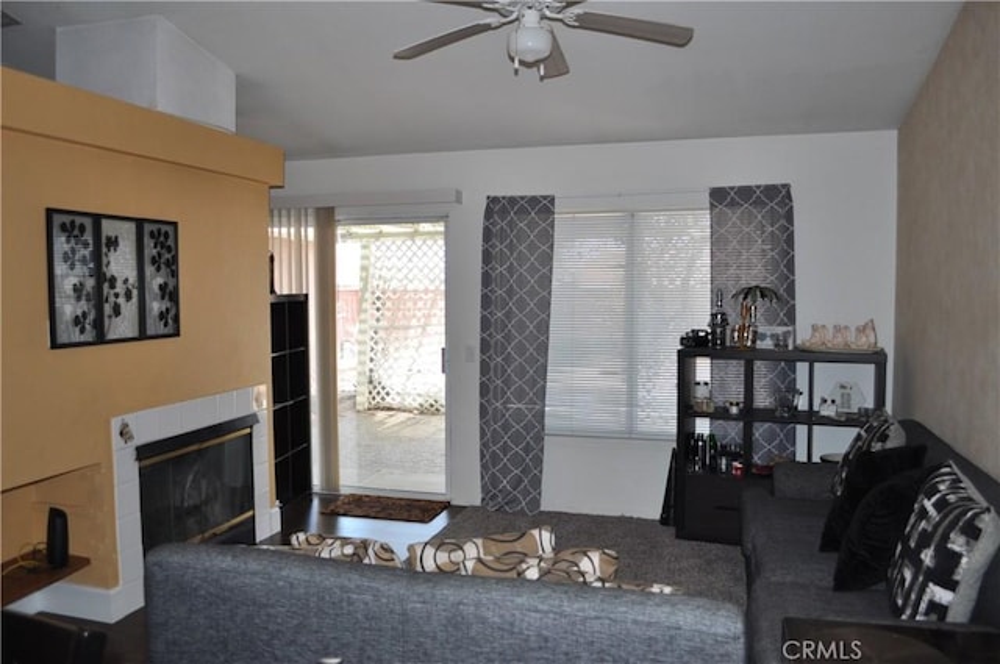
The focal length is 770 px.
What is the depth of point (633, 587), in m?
1.966
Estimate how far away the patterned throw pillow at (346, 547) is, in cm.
219.1
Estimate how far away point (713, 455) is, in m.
4.785
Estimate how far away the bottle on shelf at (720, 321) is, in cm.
480.9
